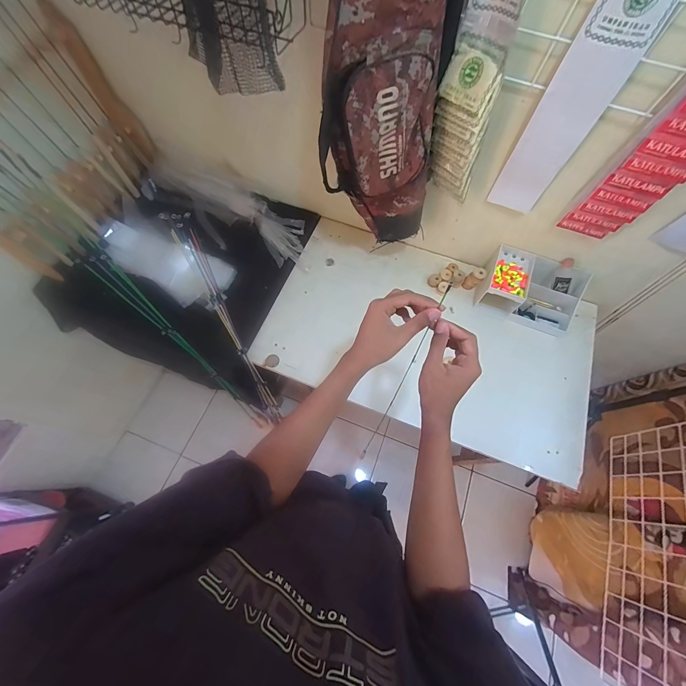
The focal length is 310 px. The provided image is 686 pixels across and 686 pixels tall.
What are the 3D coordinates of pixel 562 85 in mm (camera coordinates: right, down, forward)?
(330, -387, 464)

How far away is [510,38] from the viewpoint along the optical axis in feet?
1.439

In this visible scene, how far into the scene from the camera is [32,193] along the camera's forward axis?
0.744 metres

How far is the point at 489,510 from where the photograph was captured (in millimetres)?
1258

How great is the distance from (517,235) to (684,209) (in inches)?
10.78

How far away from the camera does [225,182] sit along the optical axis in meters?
0.887

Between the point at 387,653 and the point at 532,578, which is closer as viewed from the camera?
the point at 387,653

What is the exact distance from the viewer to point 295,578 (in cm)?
26.4

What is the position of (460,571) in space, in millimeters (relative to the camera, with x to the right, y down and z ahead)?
(135, 262, 354)

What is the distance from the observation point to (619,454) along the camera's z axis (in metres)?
0.937

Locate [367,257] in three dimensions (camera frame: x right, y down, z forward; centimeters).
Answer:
(7.2, -24.7, 89.4)

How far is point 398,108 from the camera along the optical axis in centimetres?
48.5

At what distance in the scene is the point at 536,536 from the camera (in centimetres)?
111.9

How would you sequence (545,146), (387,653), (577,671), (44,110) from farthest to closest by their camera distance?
1. (577,671)
2. (44,110)
3. (545,146)
4. (387,653)

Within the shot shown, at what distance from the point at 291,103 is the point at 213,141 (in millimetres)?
239

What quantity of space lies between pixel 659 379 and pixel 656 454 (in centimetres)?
29.7

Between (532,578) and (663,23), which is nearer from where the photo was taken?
(663,23)

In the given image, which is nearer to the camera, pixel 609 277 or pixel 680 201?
pixel 680 201

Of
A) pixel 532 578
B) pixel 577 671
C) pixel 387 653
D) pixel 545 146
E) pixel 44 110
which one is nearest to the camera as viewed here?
pixel 387 653

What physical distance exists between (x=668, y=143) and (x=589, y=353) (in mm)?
466

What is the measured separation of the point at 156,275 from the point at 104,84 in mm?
515

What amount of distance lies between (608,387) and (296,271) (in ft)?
3.861

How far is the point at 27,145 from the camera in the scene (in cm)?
71.6
